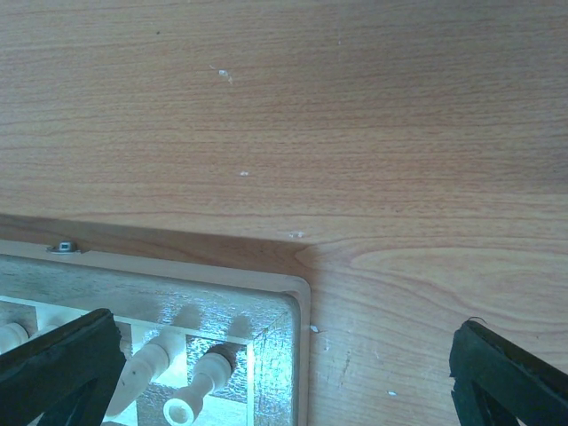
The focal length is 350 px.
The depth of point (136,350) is 17 cm.
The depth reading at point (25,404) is 6 cm.
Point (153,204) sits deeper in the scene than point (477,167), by 4 cm.
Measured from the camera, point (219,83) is 16 cm away.
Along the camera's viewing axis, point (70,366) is 7 cm out.
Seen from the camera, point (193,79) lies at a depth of 17 cm.
